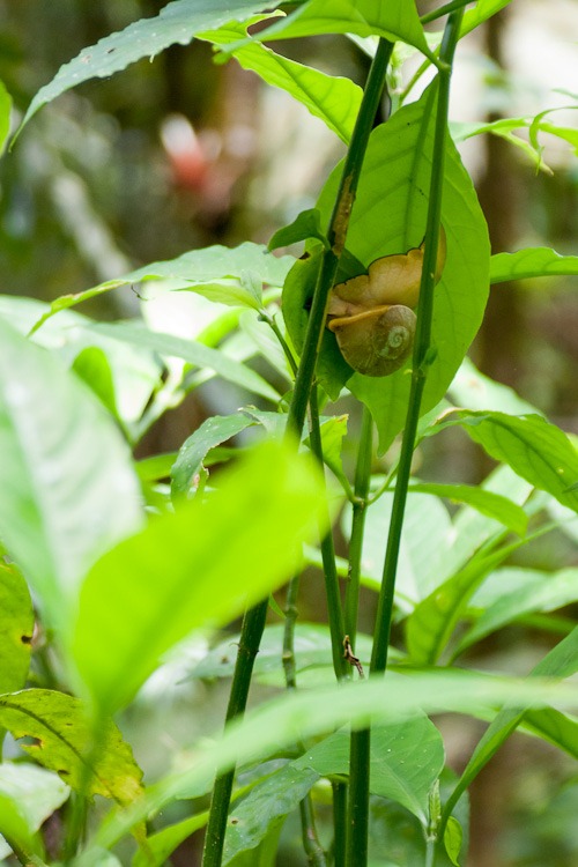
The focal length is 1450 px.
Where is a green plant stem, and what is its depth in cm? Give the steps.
Location: (417, 355)
Endpoints: (380, 669), (454, 13)
Span in pixels = sqrt((454 - 380)^2 + (669 - 13)^2) = 660 px
Real span: about 20.3 cm
Depth = focal length * real span / span in pixels = 1450 * 20.3 / 660 = 44.6 cm
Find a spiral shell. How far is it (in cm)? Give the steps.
Location: (376, 339)
Endpoints: (339, 346), (414, 331)
Span in pixels = sqrt((414 - 339)^2 + (346 - 331)^2) = 76 px
Real span: about 2.5 cm
Depth = focal length * real span / span in pixels = 1450 * 2.5 / 76 = 47.7 cm
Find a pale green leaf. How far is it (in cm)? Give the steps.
Location: (192, 570)
Endpoints: (79, 669), (310, 466)
Span in pixels = sqrt((310 - 79)^2 + (669 - 466)^2) = 308 px
Real span: about 6.3 cm
Depth = focal length * real span / span in pixels = 1450 * 6.3 / 308 = 29.7 cm
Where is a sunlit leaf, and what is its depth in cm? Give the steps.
Location: (408, 232)
Endpoints: (412, 104), (425, 409)
Span in pixels = sqrt((425 - 412)^2 + (409 - 104)^2) = 305 px
Real span: about 10.3 cm
Depth = focal length * real span / span in pixels = 1450 * 10.3 / 305 = 49.0 cm
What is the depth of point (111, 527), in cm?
31.6
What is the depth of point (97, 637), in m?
0.30
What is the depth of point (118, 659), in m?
0.30
